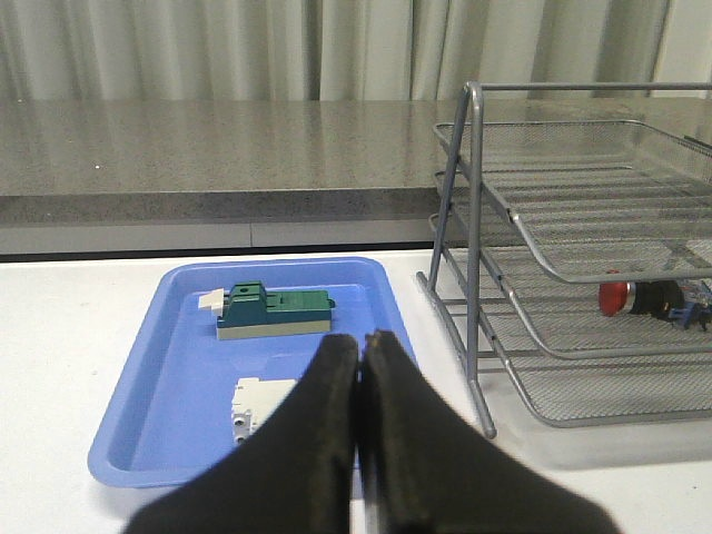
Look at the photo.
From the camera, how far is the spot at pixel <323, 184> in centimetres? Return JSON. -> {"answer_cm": 75.0}
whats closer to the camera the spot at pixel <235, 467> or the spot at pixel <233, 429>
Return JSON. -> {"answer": "spot at pixel <235, 467>"}
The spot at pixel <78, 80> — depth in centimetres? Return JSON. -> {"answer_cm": 123.4}
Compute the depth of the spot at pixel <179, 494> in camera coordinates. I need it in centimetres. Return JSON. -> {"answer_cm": 6.2}
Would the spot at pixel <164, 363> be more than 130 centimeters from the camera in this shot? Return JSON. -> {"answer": false}
